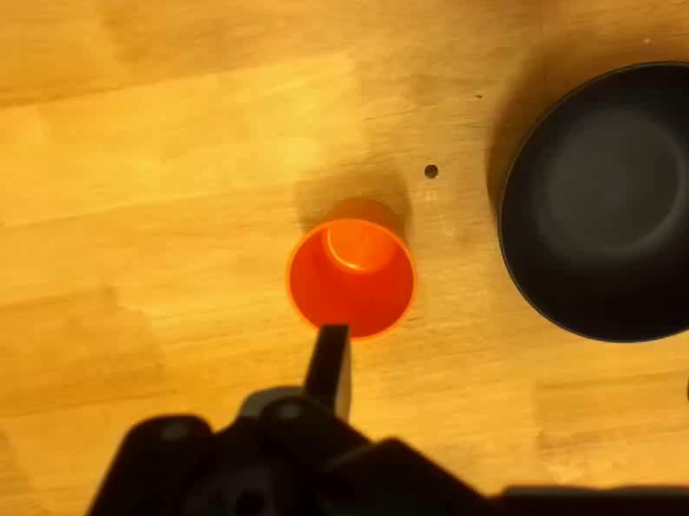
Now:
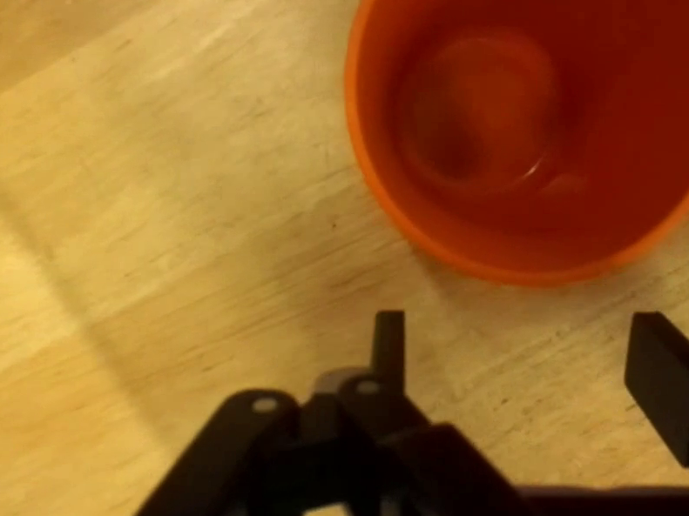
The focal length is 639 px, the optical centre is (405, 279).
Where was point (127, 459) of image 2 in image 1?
[178, 267]
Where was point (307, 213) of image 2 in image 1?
[296, 187]
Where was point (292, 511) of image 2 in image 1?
on the gripper
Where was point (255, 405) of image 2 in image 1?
on the gripper
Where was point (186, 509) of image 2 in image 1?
on the gripper
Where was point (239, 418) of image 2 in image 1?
on the gripper
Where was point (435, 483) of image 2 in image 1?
on the gripper
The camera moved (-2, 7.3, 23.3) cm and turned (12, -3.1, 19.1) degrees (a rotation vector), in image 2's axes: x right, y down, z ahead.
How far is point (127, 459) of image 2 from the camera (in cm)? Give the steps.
In image 1: (178, 267)
Lens distortion: small
Corrected for the turn = (178, 267) rotated by (-12, 3.1, -19.1) degrees = (241, 470)
Parallax in x = 241 - 127 = 114 px
Pixels from centre = 241 - 405 = -164 px
Depth = (focal length * move right - pixels from centre * move ahead) / parallax = (639 * (-2) - (-164) * 23.3) / 114 = (-1278 - (-3821.2)) / 114 = 2543.2 / 114 = 22.3 cm
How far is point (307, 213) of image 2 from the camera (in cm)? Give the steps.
In image 1: (296, 187)
Lens distortion: small
Corrected for the turn = (296, 187) rotated by (-12, 3.1, -19.1) degrees = (329, 354)
Parallax in y = 354 - 213 = 141 px
Pixels from centre = 354 - 279 = 75 px
Depth = (focal length * move down - pixels from centre * move ahead) / parallax = (639 * 7.3 - 75 * 23.3) / 141 = (4664.7 - 1747.5) / 141 = 2917.2 / 141 = 20.7 cm
